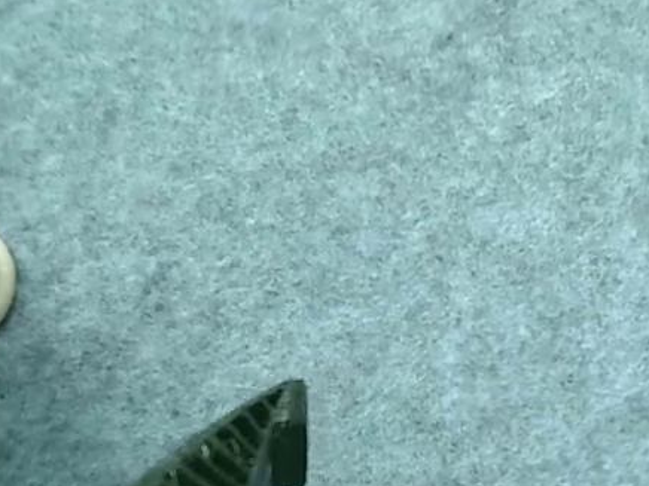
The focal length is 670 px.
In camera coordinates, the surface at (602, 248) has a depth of 0.197 m.
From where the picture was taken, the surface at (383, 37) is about 0.214 m away.
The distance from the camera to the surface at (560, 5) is 0.224 m.
